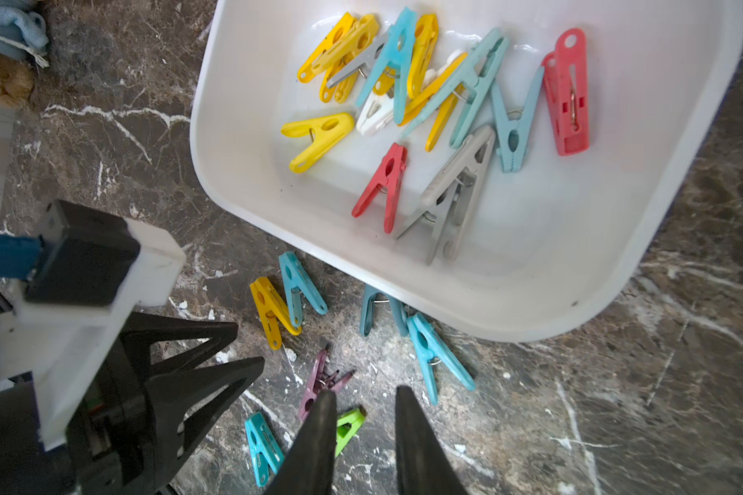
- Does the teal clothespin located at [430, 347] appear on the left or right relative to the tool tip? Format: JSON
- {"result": "right"}
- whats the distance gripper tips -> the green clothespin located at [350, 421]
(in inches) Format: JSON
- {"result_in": 5.4}
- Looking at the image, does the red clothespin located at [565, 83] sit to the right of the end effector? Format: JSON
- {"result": true}
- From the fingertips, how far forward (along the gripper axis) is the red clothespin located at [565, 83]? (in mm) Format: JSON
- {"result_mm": 101}
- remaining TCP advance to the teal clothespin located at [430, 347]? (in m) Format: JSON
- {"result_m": 0.074}
